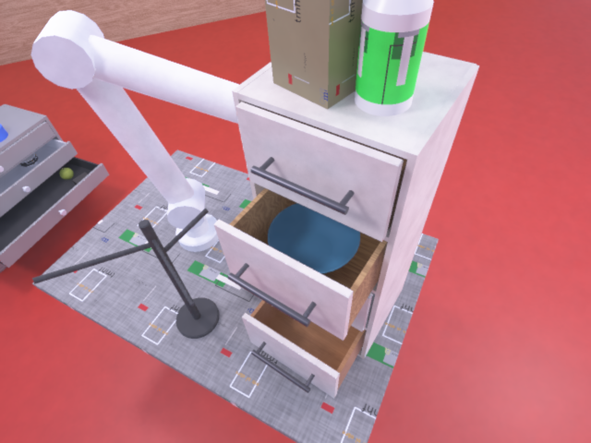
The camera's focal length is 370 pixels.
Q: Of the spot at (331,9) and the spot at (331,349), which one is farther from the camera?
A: spot at (331,349)
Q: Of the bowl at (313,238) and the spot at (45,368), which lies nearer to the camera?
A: bowl at (313,238)
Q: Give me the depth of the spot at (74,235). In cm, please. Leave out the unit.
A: 192.6
